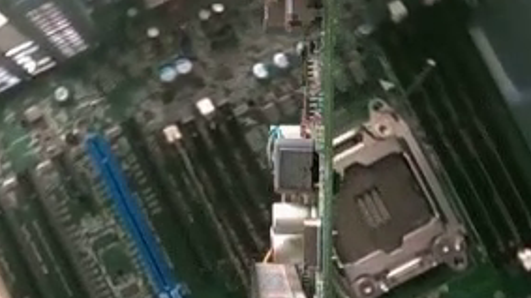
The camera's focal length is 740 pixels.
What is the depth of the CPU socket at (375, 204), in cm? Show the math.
Actual span: about 8.2 cm
Endpoints: (341, 138), (413, 276)
Span in pixels = sqrt((413 - 341)^2 + (276 - 138)^2) = 156 px
Distance from the camera = focal length * actual span / span in pixels = 740 * 8.2 / 156 = 38.9 cm
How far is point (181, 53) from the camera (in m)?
0.400
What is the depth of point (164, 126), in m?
0.396
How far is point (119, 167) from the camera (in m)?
0.392
